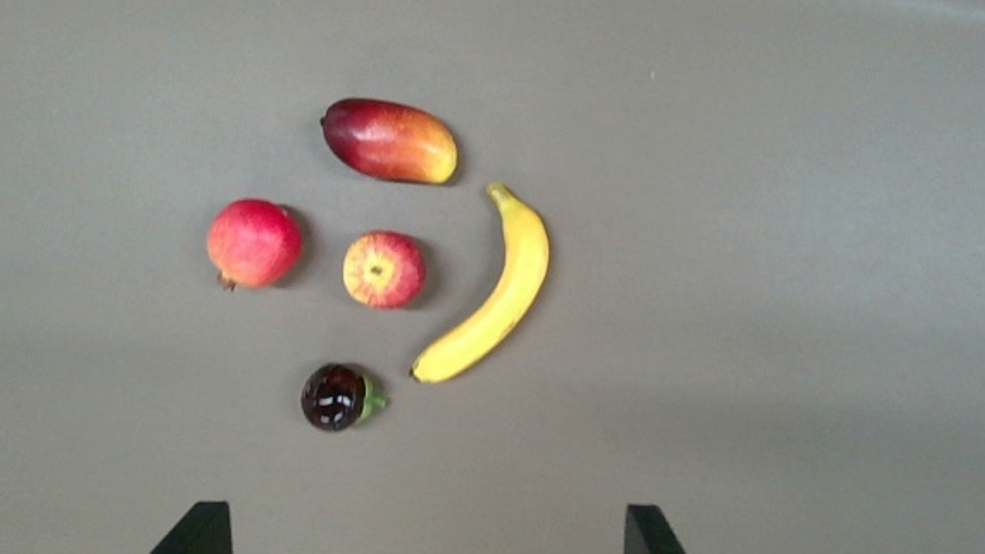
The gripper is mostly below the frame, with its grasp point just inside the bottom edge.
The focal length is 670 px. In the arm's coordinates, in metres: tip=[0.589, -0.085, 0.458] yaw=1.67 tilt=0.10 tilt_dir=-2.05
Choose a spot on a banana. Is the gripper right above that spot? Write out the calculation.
Banana: pixel (466, 344)
Going straight down, the gripper lands at: (501, 341)
Gap right in the picture: about -0.029 m
Gap up in the picture: about -0.001 m
Picture right, in the arm's axes = (cos(yaw), sin(yaw)) = (cos(1.67), sin(1.67)) = (-0.099, 0.995)
Picture up, in the arm's axes = (-sin(yaw), cos(yaw)) = (-0.995, -0.099)
Move = gap right * picture right + gap up * picture up = -0.029 * (-0.099, 0.995) + (-0.001) * (-0.995, -0.099) = (0.004, -0.029) m
Goal = tip + move = (0.589, -0.085) + (0.004, -0.029) = (0.593, -0.114) m
Distance to move = sqrt(0.004^2 + (-0.029)^2) = 0.029 m
Lined up (within 0.02 m)? 0.029 >= 0.02, so no
